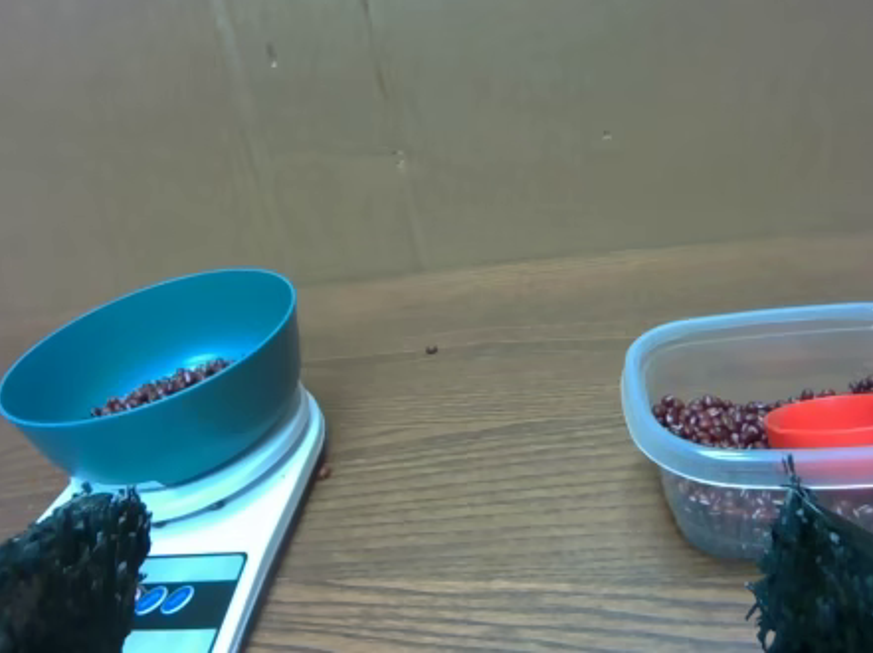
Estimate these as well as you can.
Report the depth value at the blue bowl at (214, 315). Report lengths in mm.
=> ~449 millimetres.
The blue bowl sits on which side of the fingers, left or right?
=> Left.
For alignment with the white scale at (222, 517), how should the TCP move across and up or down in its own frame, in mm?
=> Left: 129 millimetres and down: 179 millimetres.
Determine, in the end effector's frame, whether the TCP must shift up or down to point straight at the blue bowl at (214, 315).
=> Down.
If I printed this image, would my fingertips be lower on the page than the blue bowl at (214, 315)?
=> Yes.
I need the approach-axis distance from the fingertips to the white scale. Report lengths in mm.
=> ~188 millimetres.
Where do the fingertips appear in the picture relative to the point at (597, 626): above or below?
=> Above.
